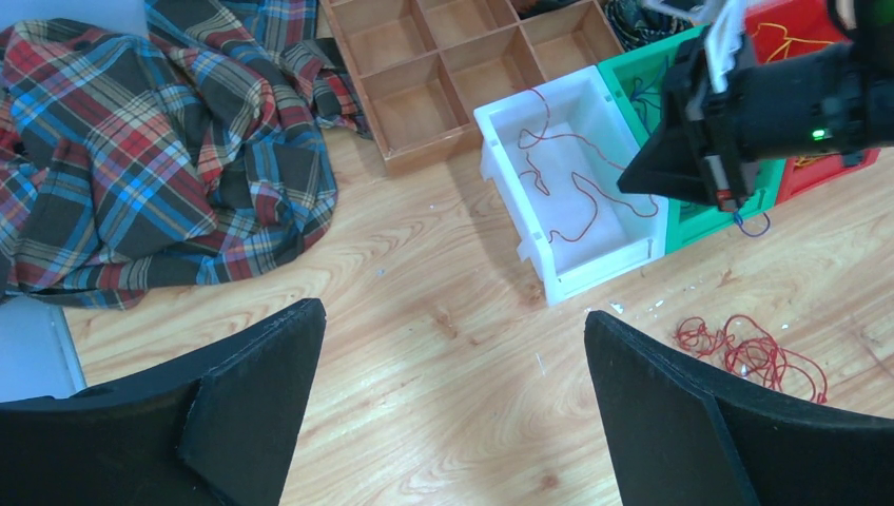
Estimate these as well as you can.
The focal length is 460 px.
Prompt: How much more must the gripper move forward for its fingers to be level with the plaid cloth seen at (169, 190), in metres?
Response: 0.212 m

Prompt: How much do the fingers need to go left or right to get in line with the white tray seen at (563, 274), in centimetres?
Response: right: 9.3 cm

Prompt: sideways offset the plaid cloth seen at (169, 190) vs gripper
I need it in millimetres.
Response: left: 253 mm

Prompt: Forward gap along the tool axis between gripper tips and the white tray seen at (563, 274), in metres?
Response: 0.166 m

